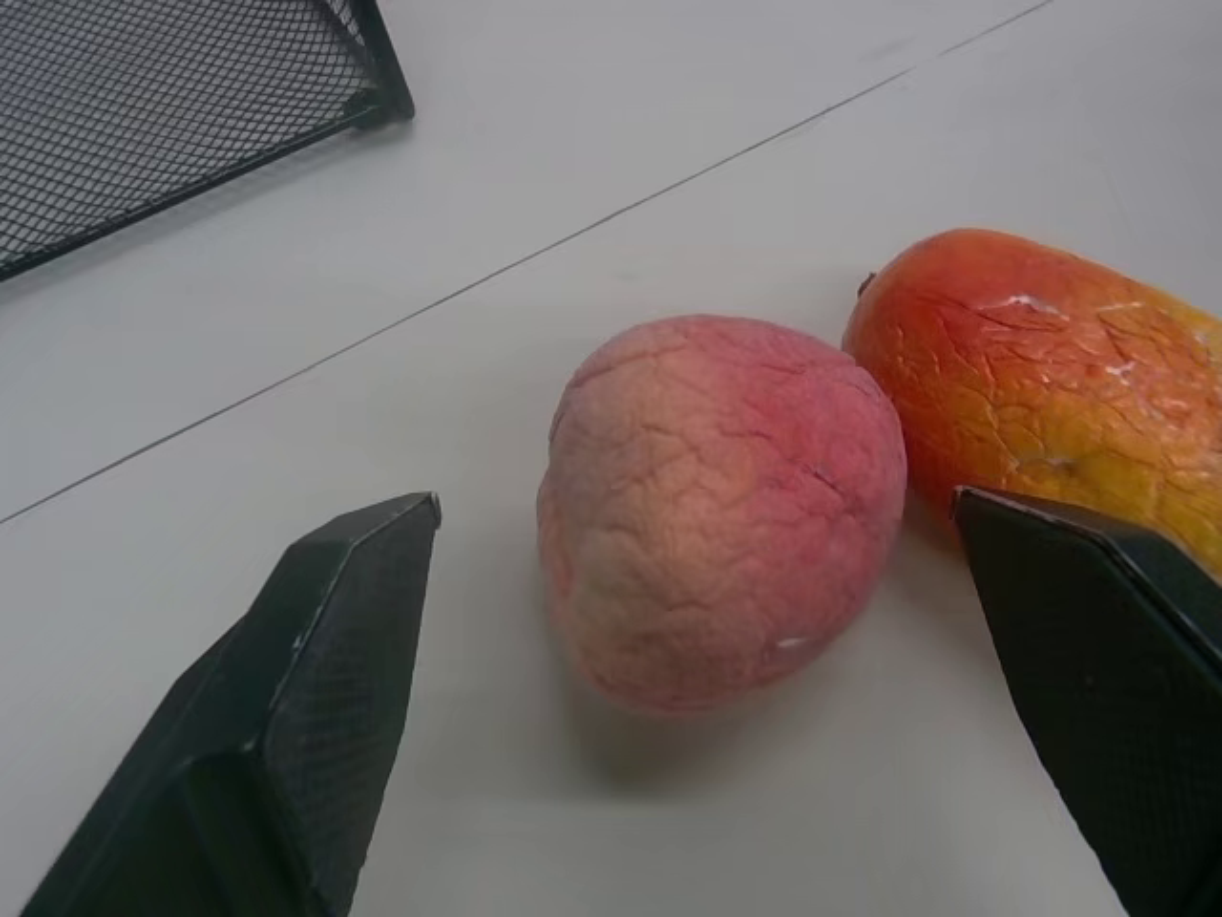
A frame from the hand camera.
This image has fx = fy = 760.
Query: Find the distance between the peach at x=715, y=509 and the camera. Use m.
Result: 0.09 metres
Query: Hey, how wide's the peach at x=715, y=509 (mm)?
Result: 50 millimetres
